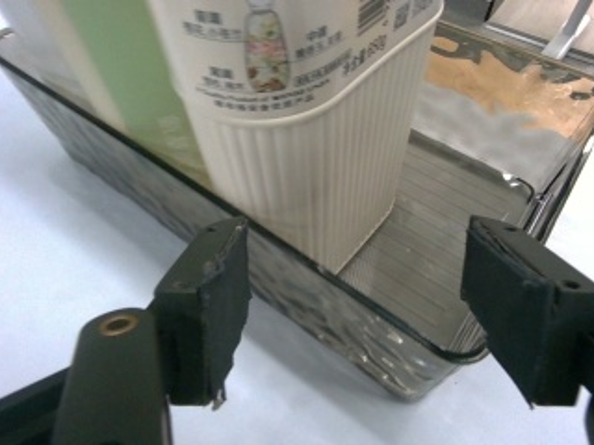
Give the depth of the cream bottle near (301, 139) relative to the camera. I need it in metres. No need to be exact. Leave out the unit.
0.11
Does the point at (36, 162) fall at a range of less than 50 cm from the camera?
yes
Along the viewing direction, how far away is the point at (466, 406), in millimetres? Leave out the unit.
170
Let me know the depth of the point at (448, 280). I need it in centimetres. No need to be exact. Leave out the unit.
20
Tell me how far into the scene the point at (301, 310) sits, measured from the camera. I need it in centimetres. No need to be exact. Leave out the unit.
17
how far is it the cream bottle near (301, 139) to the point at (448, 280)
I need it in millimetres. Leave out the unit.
130
